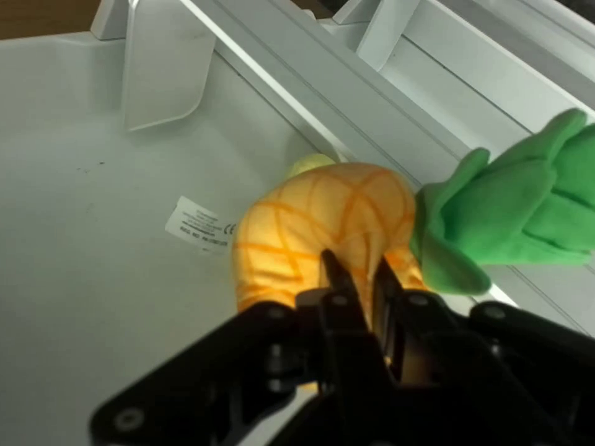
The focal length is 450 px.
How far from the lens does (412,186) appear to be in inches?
9.79

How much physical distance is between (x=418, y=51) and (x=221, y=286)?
18.14 inches

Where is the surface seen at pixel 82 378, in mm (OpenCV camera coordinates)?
(-138, 100, 283)

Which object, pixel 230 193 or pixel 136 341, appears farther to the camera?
pixel 230 193

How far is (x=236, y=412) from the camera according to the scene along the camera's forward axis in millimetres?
106

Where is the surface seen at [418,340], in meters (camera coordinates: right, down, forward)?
(0.029, 0.028, 0.111)

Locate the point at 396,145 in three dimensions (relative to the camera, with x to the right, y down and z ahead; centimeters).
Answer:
(5.7, -4.5, 26.8)

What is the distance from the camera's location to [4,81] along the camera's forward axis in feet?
1.109

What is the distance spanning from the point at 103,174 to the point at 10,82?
98 millimetres

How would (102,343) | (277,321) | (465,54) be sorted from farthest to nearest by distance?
(465,54)
(102,343)
(277,321)

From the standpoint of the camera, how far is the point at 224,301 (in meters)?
0.351

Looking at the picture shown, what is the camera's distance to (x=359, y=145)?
0.255 metres

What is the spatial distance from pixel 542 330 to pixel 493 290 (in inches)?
4.44

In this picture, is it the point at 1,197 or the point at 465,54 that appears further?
the point at 465,54

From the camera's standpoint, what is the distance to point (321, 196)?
179mm

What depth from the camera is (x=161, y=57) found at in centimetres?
35.9

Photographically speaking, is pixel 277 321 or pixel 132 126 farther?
pixel 132 126

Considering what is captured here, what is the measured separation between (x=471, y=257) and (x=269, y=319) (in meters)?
0.100

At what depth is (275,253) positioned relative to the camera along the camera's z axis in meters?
0.177

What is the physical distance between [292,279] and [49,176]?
284mm

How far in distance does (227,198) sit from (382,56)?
378 millimetres

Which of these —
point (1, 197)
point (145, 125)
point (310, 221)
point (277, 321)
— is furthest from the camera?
point (145, 125)

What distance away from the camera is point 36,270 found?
31.3 centimetres
